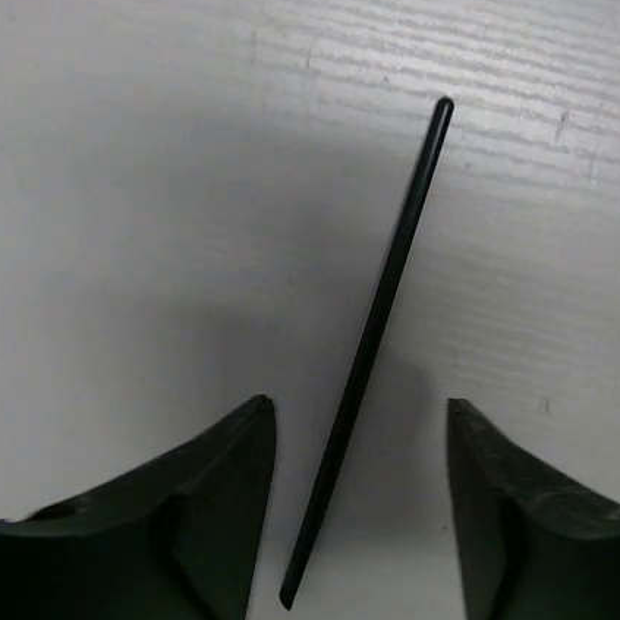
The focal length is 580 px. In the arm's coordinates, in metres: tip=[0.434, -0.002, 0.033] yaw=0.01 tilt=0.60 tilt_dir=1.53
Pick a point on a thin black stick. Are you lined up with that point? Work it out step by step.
Thin black stick: pixel (334, 452)
Spot straight below the gripper: (360, 385)
Offset right in the image ~ -0.007 m
Offset up in the image ~ -0.022 m
Image right, in the arm's axes = (cos(yaw), sin(yaw)) = (cos(0.01), sin(0.01)) = (1.000, 0.010)
Image up, in the arm's axes = (-sin(yaw), cos(yaw)) = (-0.010, 1.000)
Move = offset right * image right + offset up * image up = -0.007 * (1.000, 0.010) + (-0.022) * (-0.010, 1.000) = (-0.007, -0.022) m
Goal = tip + move = (0.434, -0.002) + (-0.007, -0.022) = (0.427, -0.024) m
Length of the move = sqrt((-0.007)**2 + (-0.022)**2) = 0.023 m
Lined up (within 0.02 m)? 0.023 >= 0.02, so no
